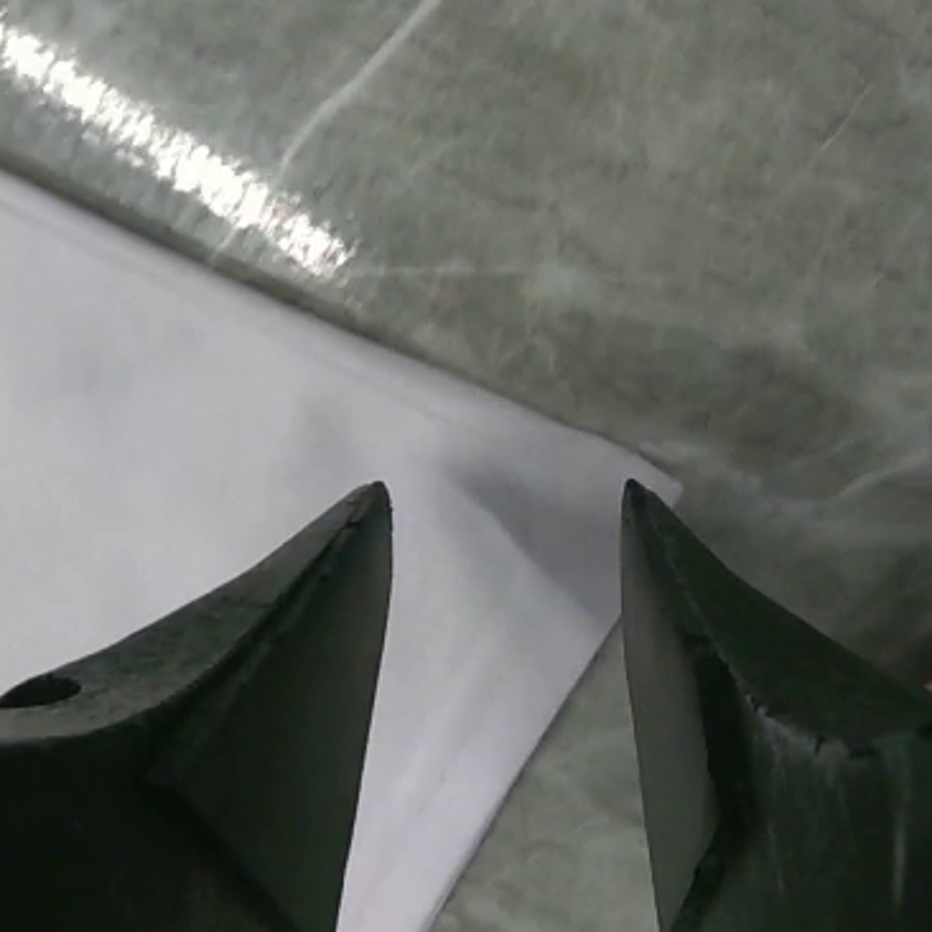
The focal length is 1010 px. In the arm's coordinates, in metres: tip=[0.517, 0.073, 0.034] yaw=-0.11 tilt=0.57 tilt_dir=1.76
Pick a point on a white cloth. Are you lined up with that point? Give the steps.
White cloth: pixel (3, 429)
Going straight down, the gripper lands at: (523, 466)
Error right in the image ≈ -0.098 m
Error up in the image ≈ -0.001 m
Image right, in the arm's axes = (cos(yaw), sin(yaw)) = (cos(-0.11), sin(-0.11)) = (0.994, -0.110)
Image up, in the arm's axes = (-sin(yaw), cos(yaw)) = (0.110, 0.994)
Move = error right * image right + error up * image up = -0.098 * (0.994, -0.110) + (-0.001) * (0.110, 0.994) = (-0.098, 0.010) m
Goal = tip + move = (0.517, 0.073) + (-0.098, 0.010) = (0.419, 0.083) m
Distance to move = sqrt((-0.098)^2 + 0.010^2) = 0.099 m
Lined up (within 0.02 m)? 0.099 >= 0.02, so no
